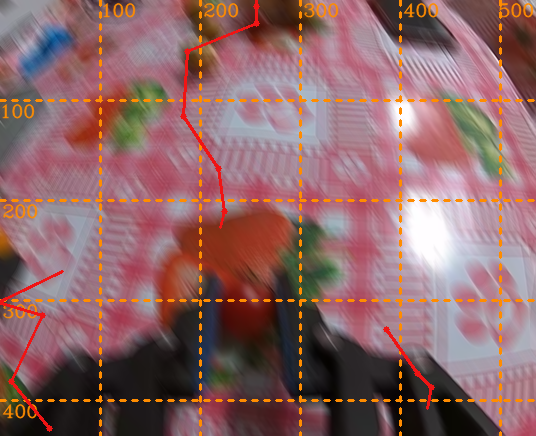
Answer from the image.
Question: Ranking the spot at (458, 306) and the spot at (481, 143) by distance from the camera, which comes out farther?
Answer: the spot at (481, 143)

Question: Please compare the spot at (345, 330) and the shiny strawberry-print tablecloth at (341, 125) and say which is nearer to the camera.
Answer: the spot at (345, 330)

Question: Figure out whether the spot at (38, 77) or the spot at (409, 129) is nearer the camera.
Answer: the spot at (409, 129)

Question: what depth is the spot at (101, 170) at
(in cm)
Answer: 17.4 cm

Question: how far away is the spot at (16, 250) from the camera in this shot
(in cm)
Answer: 14.8 cm

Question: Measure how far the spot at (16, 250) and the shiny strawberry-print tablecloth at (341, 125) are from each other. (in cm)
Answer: 23.3 cm

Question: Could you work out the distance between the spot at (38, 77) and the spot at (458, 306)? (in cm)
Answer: 49.7 cm

